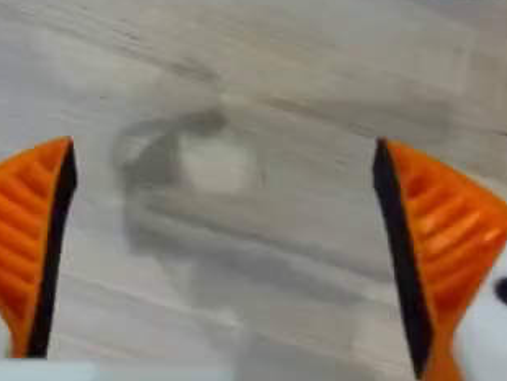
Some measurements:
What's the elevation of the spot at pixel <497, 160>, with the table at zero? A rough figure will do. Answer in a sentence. Its height is 0.00 meters.
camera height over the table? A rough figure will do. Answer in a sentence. The camera is at 0.39 meters.
